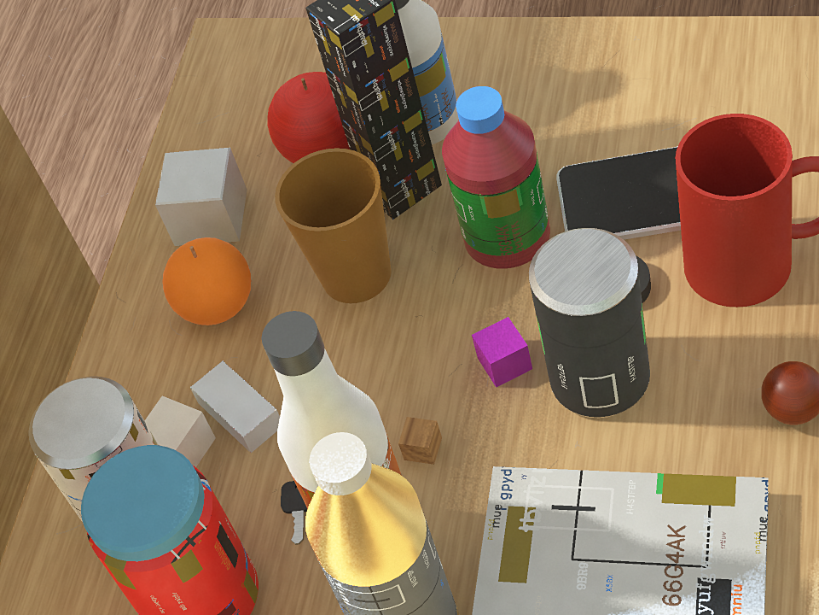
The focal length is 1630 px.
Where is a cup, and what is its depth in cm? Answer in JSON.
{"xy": [333, 201], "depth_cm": 114.5}
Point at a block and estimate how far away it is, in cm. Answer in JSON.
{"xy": [420, 440], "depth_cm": 105.1}
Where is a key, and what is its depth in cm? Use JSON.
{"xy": [293, 507], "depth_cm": 105.9}
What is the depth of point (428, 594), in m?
0.918
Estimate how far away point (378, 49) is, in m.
1.076
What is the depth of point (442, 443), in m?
1.071
